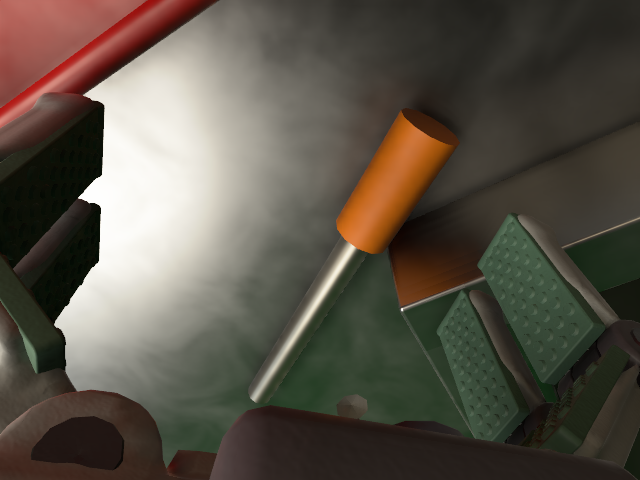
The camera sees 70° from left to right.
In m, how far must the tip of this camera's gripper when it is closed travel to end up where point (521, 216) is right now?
0.06

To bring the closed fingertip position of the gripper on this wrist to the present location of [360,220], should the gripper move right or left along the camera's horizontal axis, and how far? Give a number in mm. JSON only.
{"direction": "right", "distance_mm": 24}

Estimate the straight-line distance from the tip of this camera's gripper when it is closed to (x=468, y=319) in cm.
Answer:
5.8

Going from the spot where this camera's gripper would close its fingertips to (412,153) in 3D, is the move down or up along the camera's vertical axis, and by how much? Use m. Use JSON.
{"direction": "up", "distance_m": 0.033}

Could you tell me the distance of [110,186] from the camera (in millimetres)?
222

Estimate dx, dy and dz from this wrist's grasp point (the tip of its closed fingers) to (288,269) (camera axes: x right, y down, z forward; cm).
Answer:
(-1.1, 1.7, 11.4)

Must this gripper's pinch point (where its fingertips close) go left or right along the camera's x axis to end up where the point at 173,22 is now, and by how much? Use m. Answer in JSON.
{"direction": "left", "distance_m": 0.029}

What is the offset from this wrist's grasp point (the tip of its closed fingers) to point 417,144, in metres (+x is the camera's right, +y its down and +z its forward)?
(0.045, -0.036, 0.043)

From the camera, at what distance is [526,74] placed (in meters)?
0.19

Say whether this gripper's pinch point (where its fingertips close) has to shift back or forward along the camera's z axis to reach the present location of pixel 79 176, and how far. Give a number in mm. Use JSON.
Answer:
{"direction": "back", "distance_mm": 28}

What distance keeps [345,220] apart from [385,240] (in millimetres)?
20

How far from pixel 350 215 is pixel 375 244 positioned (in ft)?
0.06

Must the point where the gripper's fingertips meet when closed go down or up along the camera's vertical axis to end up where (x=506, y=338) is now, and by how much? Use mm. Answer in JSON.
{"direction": "down", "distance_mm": 30}

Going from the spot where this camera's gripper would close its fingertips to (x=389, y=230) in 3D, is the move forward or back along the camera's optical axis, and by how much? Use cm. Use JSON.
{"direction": "forward", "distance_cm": 6.7}

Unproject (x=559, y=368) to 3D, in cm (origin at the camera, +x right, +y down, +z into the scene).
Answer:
(5.4, 2.9, 10.3)

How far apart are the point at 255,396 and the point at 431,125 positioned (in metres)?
0.20

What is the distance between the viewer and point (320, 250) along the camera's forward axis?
0.796 feet

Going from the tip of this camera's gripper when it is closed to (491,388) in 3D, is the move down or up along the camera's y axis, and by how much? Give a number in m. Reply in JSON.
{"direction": "down", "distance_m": 0.041}

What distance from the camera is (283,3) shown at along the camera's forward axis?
17.7 centimetres

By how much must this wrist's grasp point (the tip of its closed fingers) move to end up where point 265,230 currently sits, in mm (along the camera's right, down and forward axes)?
(-22, -4, 100)
